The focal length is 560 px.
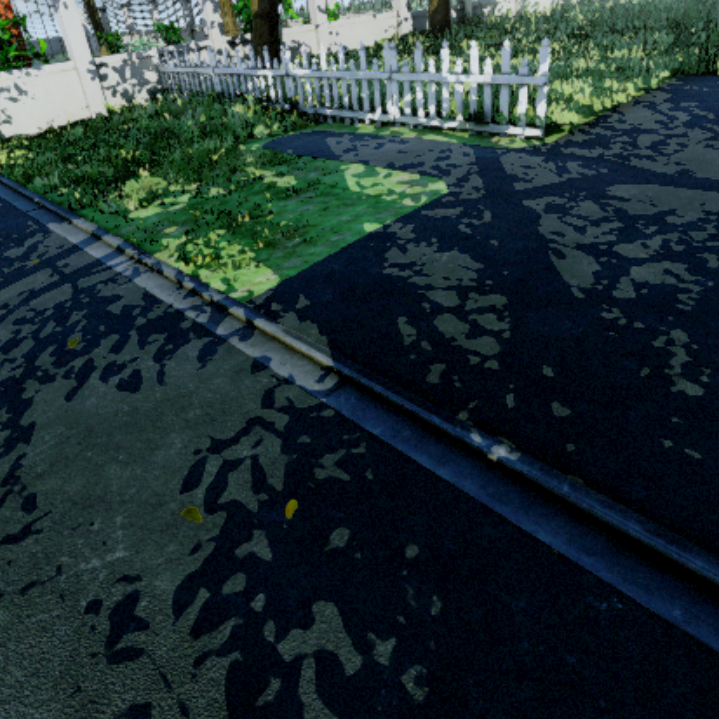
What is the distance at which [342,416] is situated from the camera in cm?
300

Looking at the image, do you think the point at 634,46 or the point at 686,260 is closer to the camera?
the point at 686,260

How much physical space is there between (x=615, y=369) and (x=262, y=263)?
282 centimetres

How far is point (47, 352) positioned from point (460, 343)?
9.02 feet

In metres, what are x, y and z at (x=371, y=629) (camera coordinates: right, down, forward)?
(0.04, 0.92, 2.05)

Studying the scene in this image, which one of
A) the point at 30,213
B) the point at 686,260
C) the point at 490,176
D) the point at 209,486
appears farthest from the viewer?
the point at 30,213

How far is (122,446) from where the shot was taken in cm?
292

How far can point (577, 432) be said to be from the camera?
270 centimetres

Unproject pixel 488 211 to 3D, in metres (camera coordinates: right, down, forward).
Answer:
(1.13, -1.33, 4.82)

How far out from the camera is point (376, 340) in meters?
3.50

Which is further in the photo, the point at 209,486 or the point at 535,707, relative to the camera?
the point at 209,486

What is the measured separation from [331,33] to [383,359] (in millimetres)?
14754

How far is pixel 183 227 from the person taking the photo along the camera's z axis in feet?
18.0

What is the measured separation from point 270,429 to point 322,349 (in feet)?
2.25

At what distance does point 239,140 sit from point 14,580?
23.5ft

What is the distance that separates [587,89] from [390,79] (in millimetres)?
2747

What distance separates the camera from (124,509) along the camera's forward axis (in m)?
2.58

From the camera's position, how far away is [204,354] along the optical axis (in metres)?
3.59

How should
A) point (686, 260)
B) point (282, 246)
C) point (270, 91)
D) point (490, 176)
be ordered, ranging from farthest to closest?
point (270, 91) → point (490, 176) → point (282, 246) → point (686, 260)

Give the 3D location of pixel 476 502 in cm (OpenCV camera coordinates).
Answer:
(50, 59, 247)

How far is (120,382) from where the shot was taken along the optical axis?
11.1ft

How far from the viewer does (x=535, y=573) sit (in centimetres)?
218

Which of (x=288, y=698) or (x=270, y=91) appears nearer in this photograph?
(x=288, y=698)
